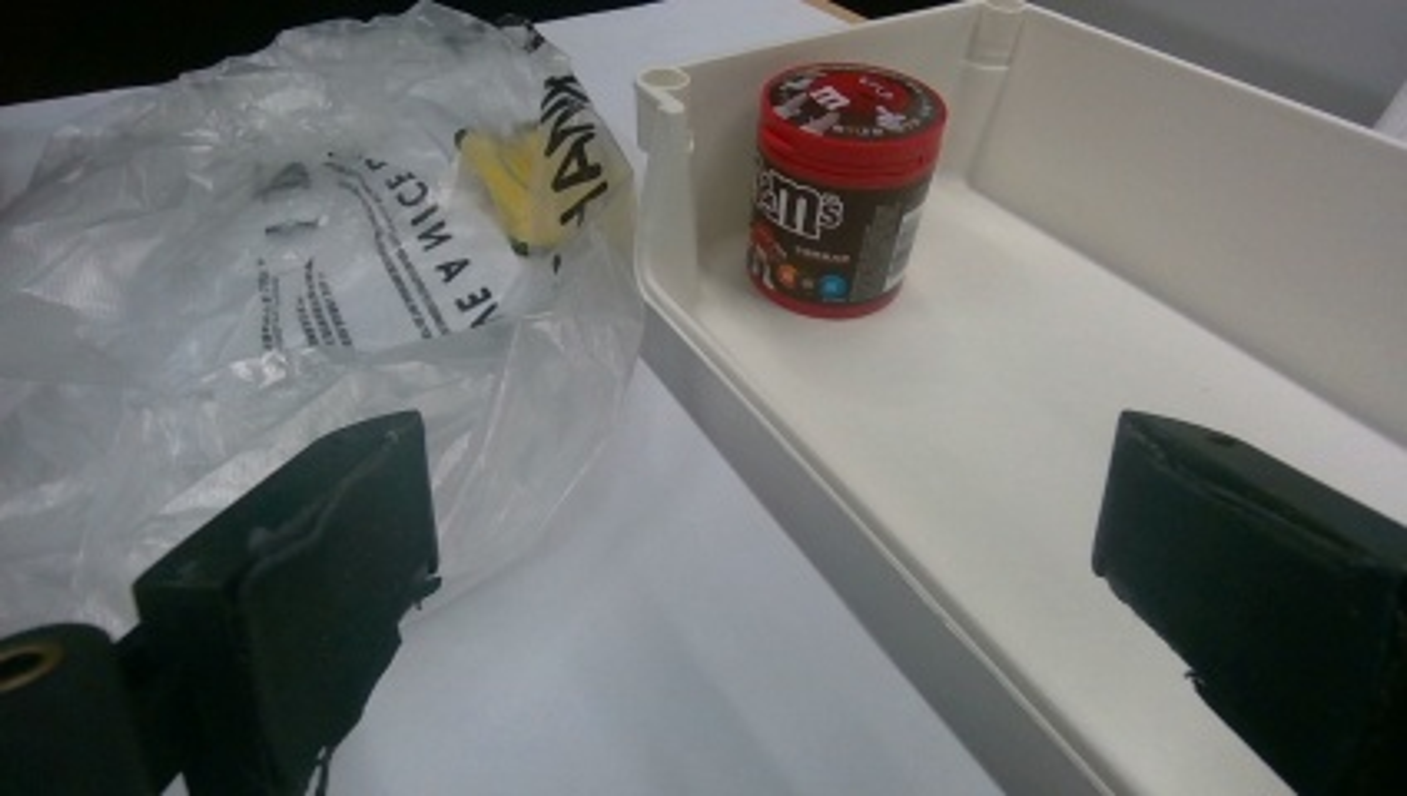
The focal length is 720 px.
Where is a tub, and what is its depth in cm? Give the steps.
Pixel: (844, 187)
Opposite edges: (827, 317), (859, 64)
Size in the image = √((859 - 827)² + (317 - 64)²) = 255 px
Actual size ≈ 9.1 cm
Distance = focal length · actual size / size in the image = 720 · 9.1 / 255 = 25.7 cm
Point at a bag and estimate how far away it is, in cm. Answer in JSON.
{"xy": [250, 283], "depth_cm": 27.0}
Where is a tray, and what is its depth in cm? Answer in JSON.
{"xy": [1163, 213], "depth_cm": 28.6}
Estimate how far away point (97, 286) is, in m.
0.21
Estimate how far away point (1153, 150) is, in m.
0.28
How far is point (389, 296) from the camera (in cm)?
28.1
